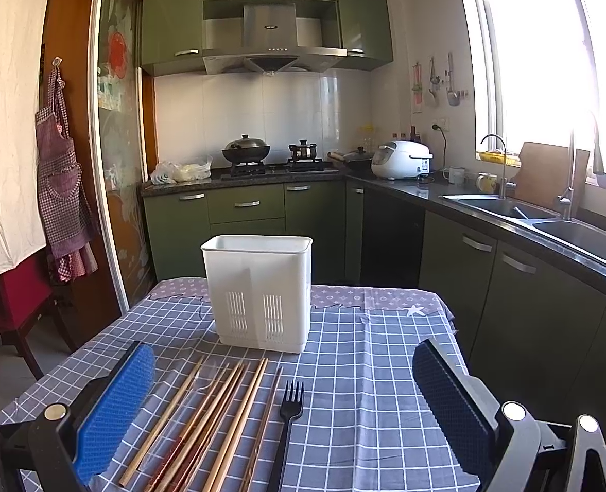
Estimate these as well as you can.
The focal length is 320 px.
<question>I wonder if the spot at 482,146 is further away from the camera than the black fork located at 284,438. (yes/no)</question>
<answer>yes</answer>
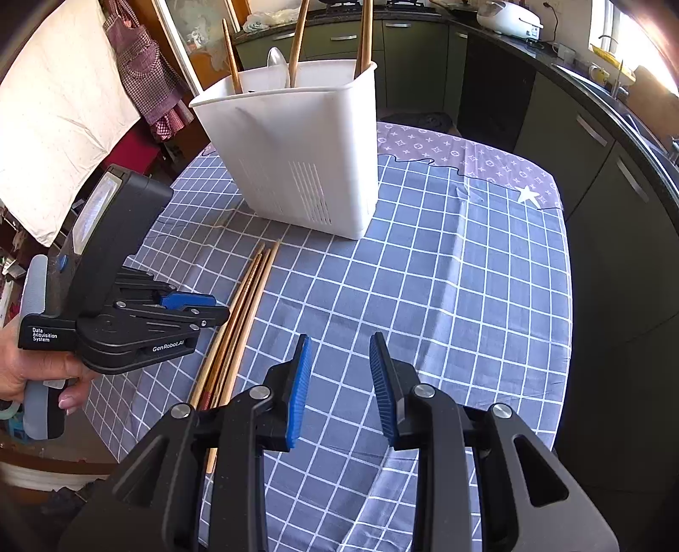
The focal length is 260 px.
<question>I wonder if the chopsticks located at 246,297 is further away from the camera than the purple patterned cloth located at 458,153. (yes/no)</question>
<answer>no</answer>
